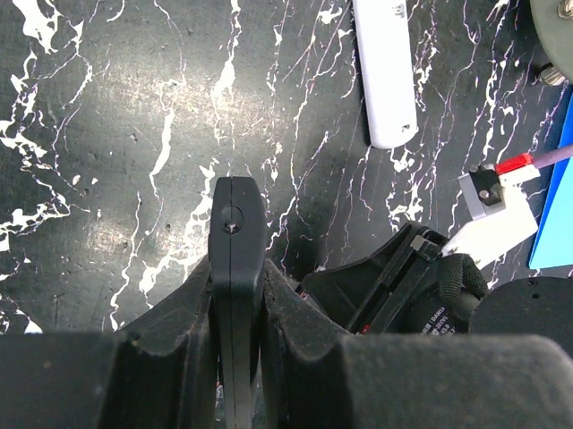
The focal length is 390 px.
(1) Based on this photo, what's the distance between the long white remote at column 385, row 72 and the spot at column 205, row 96? Use centimetres.
Solution: About 15.2 cm apart.
(2) Could you figure out which of the spot at column 205, row 96 and the long white remote at column 385, row 72 is farther away?
Solution: the long white remote at column 385, row 72
(3) Between the spot at column 101, row 216 and the spot at column 321, row 30, which is further from where the shot was taken?
Solution: The spot at column 321, row 30 is farther.
(4) What depth would a depth sensor at the camera report for the spot at column 303, row 291? Use centimetres.
Solution: It's roughly 34.8 cm from the lens.
(5) Which object, the spot at column 341, row 390 or the spot at column 303, row 316, has more distance to the camera?
Solution: The spot at column 303, row 316 is further away.
